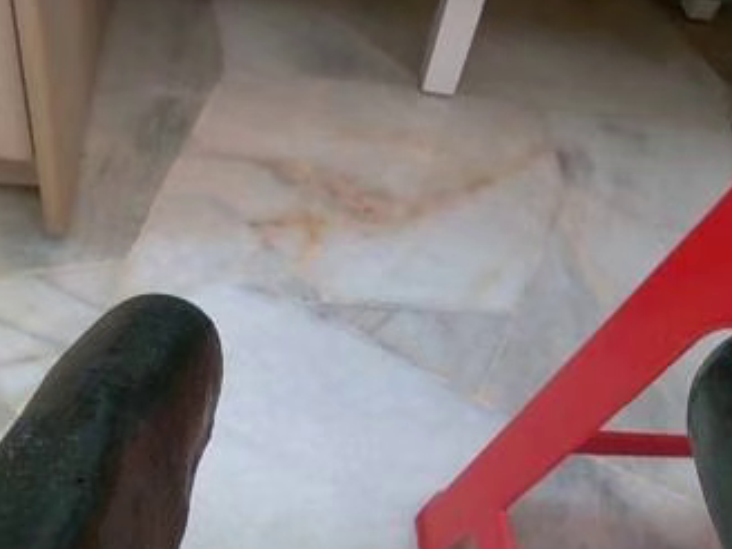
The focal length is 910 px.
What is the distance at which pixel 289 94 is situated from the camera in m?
0.956

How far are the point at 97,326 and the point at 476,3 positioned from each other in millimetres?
872

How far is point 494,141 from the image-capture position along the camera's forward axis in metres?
0.975

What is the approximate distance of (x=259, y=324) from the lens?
765 millimetres

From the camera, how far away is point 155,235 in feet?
2.641

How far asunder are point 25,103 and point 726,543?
66.5cm

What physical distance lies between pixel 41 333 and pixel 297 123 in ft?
1.138

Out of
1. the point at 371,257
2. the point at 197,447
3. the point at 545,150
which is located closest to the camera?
the point at 197,447

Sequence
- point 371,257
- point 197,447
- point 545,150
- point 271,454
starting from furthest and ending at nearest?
point 545,150
point 371,257
point 271,454
point 197,447

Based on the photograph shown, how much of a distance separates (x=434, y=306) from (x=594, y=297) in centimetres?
16.2

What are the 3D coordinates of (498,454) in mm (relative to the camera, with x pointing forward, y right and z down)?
(553, 83, 112)

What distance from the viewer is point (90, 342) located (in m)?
0.090

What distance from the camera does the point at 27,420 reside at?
0.075m

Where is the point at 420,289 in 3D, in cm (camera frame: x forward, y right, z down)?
(82.4, 5.0, 1.5)

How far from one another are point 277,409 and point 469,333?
0.191 metres

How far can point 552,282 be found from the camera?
0.858 m

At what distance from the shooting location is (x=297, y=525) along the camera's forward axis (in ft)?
2.150

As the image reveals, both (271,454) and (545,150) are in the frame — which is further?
(545,150)

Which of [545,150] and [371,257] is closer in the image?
[371,257]

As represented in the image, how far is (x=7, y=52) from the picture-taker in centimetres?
63.8

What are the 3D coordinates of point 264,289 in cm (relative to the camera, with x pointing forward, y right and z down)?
(79.1, -8.8, 1.4)

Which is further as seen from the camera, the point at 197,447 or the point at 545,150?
the point at 545,150
